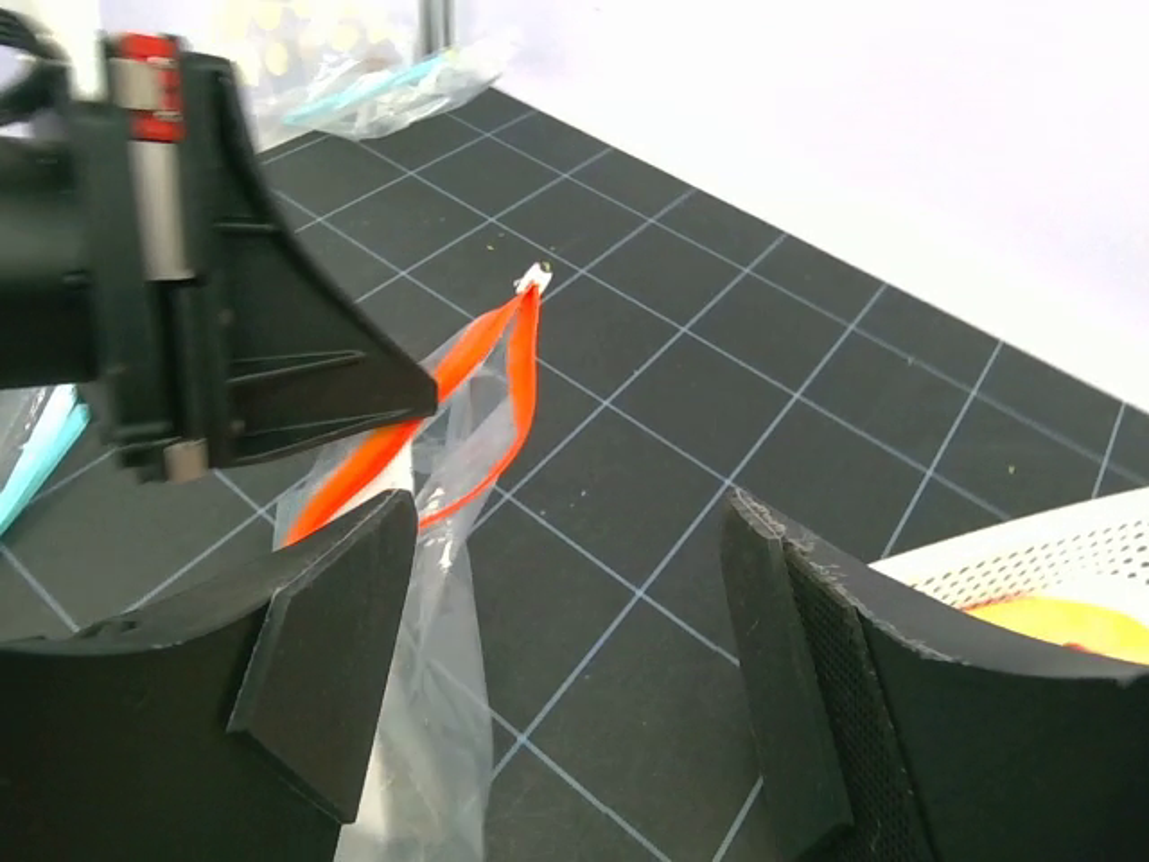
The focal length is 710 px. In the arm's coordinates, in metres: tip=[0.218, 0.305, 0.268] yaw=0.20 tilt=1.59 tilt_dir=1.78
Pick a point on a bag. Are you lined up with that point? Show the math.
Bag: at (428, 721)
Spot straight below the gripper: (535, 810)
Gap right in the picture ≈ -0.057 m
Gap up in the picture ≈ 0.039 m
Picture right, in the arm's axes = (cos(yaw), sin(yaw)) = (cos(0.20), sin(0.20)) = (0.980, 0.199)
Picture up, in the arm's axes = (-sin(yaw), cos(yaw)) = (-0.199, 0.980)
Move = gap right * picture right + gap up * picture up = -0.057 * (0.980, 0.199) + 0.039 * (-0.199, 0.980) = (-0.064, 0.027) m
New position = tip + move = (0.218, 0.305) + (-0.064, 0.027) = (0.154, 0.332) m
Distance to move = sqrt((-0.064)^2 + 0.027^2) = 0.069 m
Lined up (within 0.02 m)? 0.069 >= 0.02, so no
